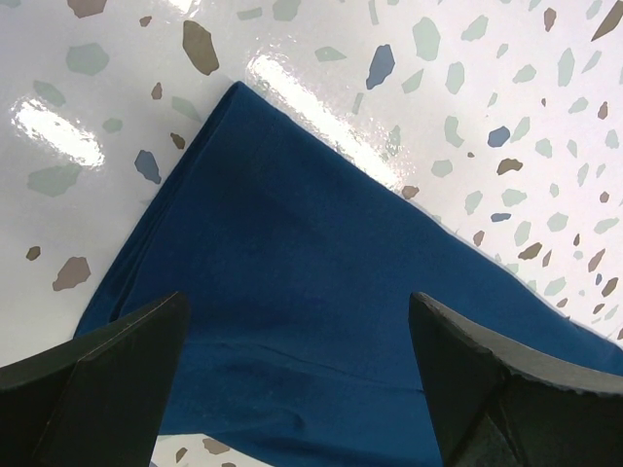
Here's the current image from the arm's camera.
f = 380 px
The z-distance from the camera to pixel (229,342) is 20.9 centimeters.
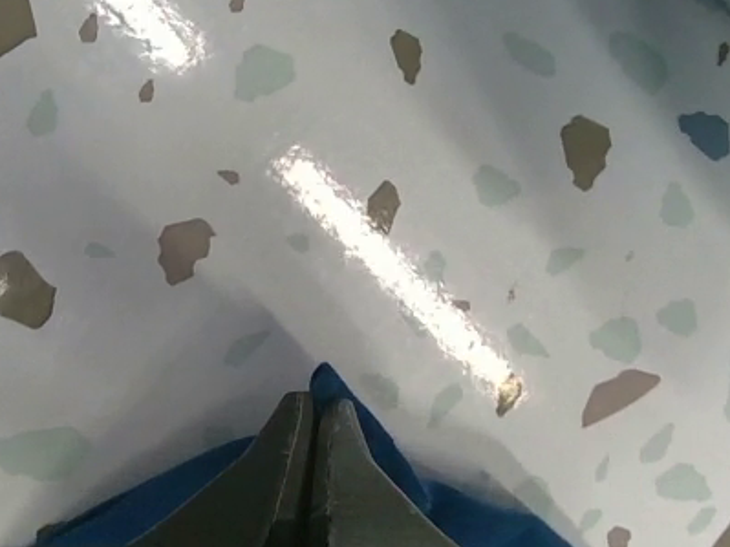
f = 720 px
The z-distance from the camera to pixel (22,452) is 17.1 centimeters.
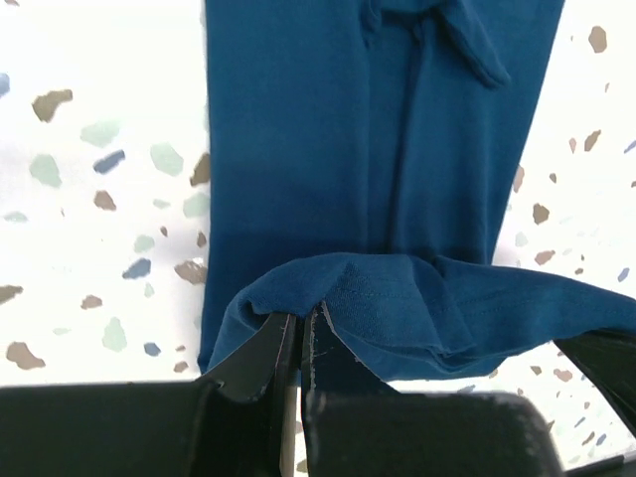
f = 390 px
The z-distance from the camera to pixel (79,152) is 18.5 centimeters.
